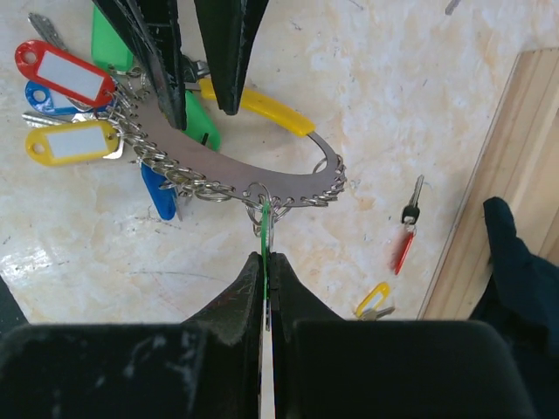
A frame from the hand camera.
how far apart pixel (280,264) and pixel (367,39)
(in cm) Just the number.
23.3
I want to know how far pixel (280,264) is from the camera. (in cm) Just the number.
12.3
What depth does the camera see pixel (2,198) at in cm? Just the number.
19.3
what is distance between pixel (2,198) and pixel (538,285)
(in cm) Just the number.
40.5
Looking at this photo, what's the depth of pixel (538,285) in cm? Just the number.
29.6
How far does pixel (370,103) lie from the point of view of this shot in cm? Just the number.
29.6
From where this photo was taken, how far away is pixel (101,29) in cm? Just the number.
18.6
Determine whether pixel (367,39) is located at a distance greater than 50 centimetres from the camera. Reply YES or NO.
NO.
